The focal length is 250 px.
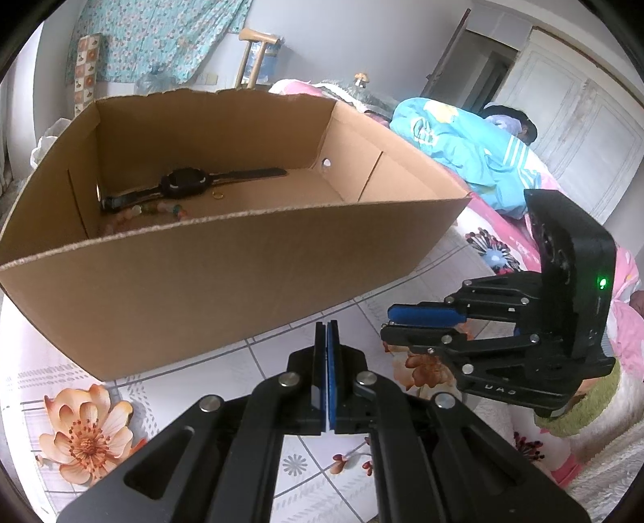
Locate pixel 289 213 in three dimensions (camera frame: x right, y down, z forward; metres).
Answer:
(-0.011, -0.016, 0.081)

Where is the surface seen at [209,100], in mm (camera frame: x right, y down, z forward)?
(-115, -168, 200)

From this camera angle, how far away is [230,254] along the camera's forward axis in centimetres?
8.3

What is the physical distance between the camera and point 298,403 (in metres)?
0.07

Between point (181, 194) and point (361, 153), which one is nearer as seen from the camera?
point (181, 194)

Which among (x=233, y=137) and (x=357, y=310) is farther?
(x=233, y=137)

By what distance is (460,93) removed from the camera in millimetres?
2447

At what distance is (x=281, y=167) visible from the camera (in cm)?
32.3

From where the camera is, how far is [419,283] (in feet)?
0.85

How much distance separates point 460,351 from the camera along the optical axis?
125 mm

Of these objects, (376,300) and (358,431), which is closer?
(358,431)

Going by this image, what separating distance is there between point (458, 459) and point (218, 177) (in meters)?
0.31

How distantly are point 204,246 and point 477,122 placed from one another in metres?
0.92

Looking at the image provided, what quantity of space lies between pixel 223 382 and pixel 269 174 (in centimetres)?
24.9

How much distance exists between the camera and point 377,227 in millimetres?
125

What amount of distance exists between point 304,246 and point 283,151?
0.25 meters

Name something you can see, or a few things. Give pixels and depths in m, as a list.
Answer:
- brown cardboard box (224, 257): 0.082 m

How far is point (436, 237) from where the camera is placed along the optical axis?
20.4cm
